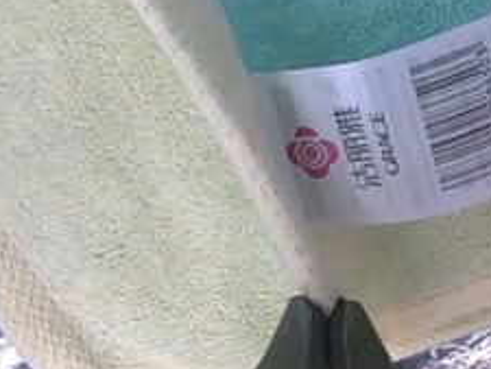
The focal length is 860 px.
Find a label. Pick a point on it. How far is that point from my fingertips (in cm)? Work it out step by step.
Where the fingertips would meet: at (328, 319), depth ≈ 14.9 cm
Label: at (406, 134), depth ≈ 15.0 cm
Forward = object depth - fingertip depth = 15.0 - 14.9 = 0.1 cm
Right of the fingertips ≈ 1.4 cm
Down from the fingertips ≈ -3.2 cm
Total distance = √(forward² + right² + down²) = √(0.1² + 1.4² + (-3.2)²) = 3.5 cm
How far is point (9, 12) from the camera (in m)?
0.159
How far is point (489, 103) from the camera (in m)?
0.148
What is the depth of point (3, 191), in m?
0.174
